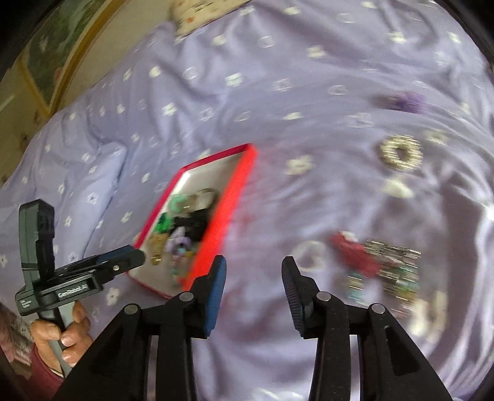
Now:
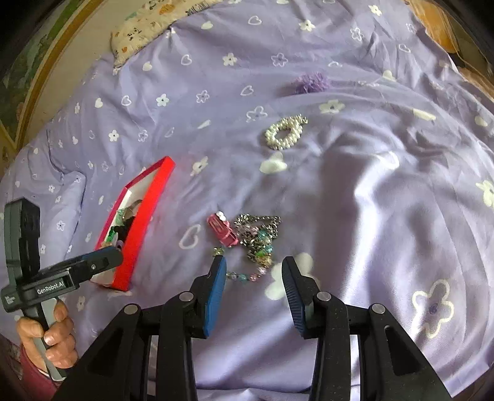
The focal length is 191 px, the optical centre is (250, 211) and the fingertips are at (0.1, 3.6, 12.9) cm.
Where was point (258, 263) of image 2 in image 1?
[399, 299]
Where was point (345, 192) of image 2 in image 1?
[468, 238]
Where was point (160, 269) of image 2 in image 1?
[262, 290]
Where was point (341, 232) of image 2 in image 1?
[467, 278]
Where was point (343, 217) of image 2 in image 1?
[468, 264]
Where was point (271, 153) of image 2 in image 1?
[391, 173]
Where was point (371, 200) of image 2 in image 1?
[482, 249]
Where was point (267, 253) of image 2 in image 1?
[411, 290]
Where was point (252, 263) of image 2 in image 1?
[393, 297]
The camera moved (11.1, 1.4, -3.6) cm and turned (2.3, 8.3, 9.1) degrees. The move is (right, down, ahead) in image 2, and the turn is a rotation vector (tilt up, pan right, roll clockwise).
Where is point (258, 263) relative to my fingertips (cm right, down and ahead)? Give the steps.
Match in image 1: (399, 299)
Lens distortion: too large to triangulate
Depth ≈ 15.8 cm
Right of the camera = (x - centre x) · depth / focal length = (258 - 250) · 15.8 / 191 = 0.7 cm
Down from the camera = (y - centre y) · depth / focal length = (263 - 211) · 15.8 / 191 = 4.3 cm
Offset = (right, down, depth) - fingertips = (0.7, 4.3, 15.8) - (0.1, 3.6, 12.9) = (0.6, 0.7, 2.9) cm
If I closed now, would that point be between the fingertips? no
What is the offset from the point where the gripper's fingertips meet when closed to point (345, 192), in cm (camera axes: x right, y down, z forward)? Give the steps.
Match in image 1: (468, 238)
Lens distortion: too large to triangulate
Depth ≈ 14.7 cm
Right of the camera ≈ 8.0 cm
Down from the camera ≈ -1.6 cm
Offset = (right, down, depth) - fingertips = (8.0, -1.6, 14.7) - (0.1, 3.6, 12.9) = (7.9, -5.2, 1.8) cm
If I closed now, would that point be between the fingertips? no
